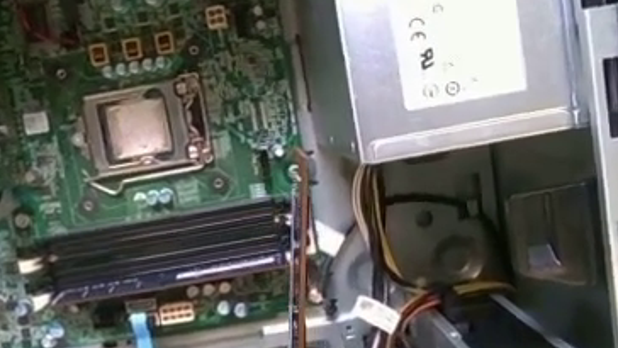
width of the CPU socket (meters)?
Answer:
about 0.047 meters
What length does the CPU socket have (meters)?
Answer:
about 0.067 meters
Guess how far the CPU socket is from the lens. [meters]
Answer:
about 0.371 meters
